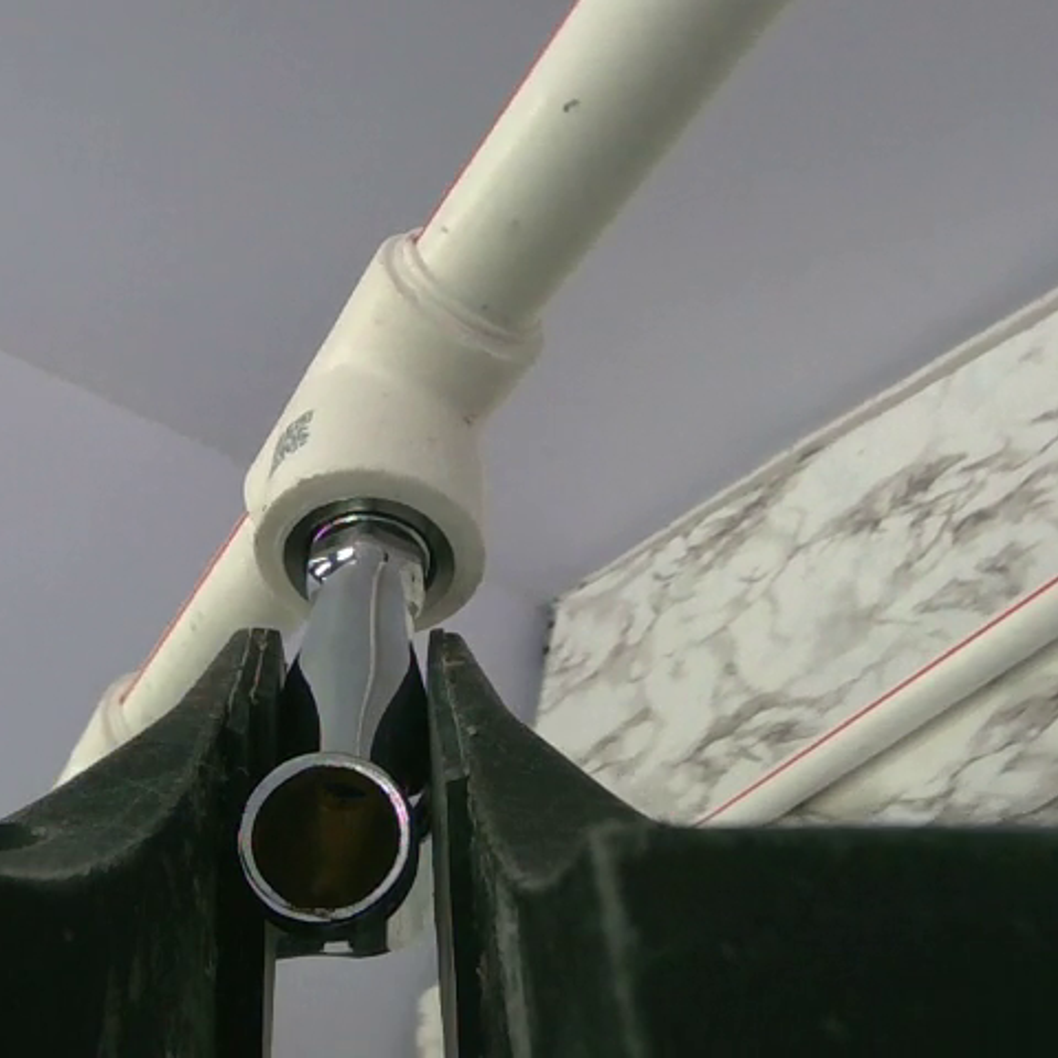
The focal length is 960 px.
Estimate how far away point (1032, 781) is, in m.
0.435
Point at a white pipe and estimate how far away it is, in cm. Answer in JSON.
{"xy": [638, 56], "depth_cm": 13.2}
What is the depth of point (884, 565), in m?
0.580
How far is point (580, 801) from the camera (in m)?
0.084
